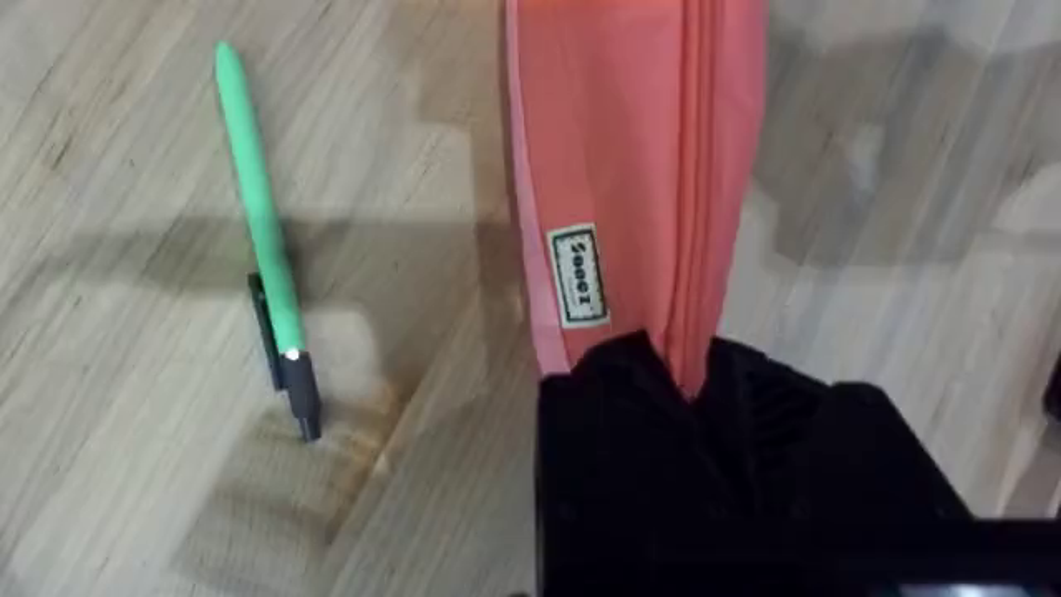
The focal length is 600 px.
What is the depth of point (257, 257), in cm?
21.7
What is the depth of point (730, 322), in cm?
28.4
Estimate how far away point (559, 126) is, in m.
0.208
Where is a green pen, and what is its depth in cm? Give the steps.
Position in the image: (274, 296)
Edges: (217, 45), (307, 439)
Span in pixels = √((307 - 217)² + (439 - 45)²) = 404 px
Actual span ≈ 14.5 cm
Depth = focal length × actual span / span in pixels = 600 × 14.5 / 404 = 21.5 cm
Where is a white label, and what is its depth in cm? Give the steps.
Position in the image: (572, 241)
Edges: (570, 228), (586, 326)
Span in pixels = √((586 - 570)² + (326 - 228)²) = 99 px
Actual span ≈ 3.5 cm
Depth = focal length × actual span / span in pixels = 600 × 3.5 / 99 = 21.2 cm
